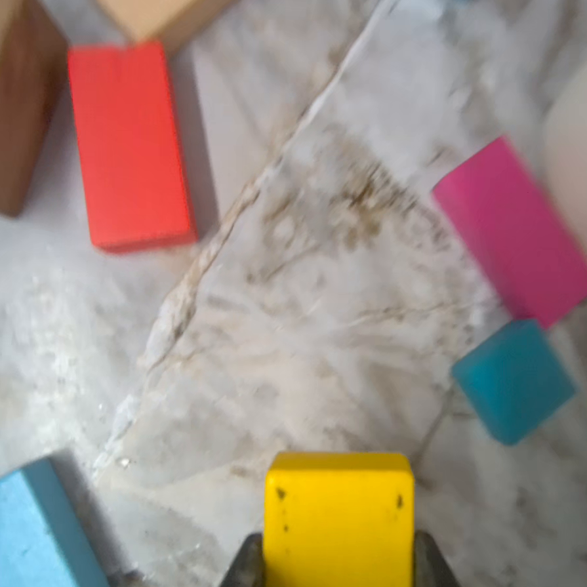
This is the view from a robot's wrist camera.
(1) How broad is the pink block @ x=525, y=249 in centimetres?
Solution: 3.1
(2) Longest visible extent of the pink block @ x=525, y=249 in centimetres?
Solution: 5.9
